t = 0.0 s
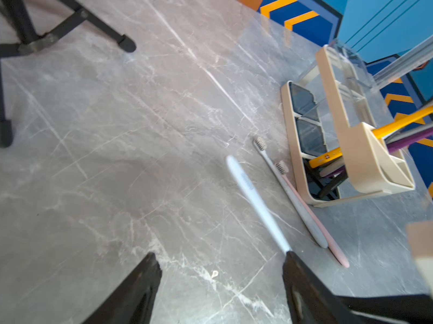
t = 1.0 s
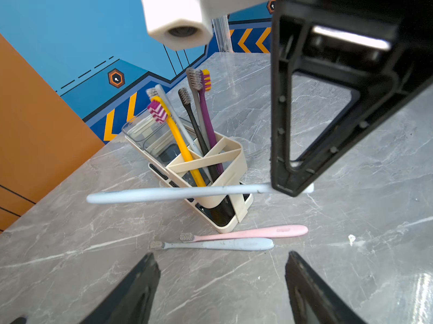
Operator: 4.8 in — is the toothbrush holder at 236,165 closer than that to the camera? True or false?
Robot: false
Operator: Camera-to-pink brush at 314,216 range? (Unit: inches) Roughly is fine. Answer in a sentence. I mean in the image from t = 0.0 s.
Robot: It's 11 in away.
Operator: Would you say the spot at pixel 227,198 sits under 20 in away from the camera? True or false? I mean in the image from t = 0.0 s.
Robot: true
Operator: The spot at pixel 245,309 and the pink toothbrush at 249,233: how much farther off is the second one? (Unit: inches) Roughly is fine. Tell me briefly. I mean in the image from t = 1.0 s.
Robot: 2 in more distance.
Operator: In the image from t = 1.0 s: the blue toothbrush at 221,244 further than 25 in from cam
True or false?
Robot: false
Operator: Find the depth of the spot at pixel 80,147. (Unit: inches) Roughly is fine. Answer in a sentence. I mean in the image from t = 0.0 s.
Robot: I'd estimate 7 in.
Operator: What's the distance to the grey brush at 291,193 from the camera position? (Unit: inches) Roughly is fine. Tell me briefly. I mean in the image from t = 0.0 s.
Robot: Estimated at 11 in.
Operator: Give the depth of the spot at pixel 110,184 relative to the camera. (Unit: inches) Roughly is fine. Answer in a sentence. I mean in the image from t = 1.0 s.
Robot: Its depth is about 16 in.
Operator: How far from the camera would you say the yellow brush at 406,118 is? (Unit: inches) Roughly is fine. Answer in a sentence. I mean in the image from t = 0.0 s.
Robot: The yellow brush at 406,118 sits about 8 in away.
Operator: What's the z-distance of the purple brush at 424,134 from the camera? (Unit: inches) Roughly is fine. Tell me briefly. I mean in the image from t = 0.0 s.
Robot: Close to 9 in.
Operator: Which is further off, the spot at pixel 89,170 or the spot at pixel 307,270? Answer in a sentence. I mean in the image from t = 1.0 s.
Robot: It would be the spot at pixel 89,170.
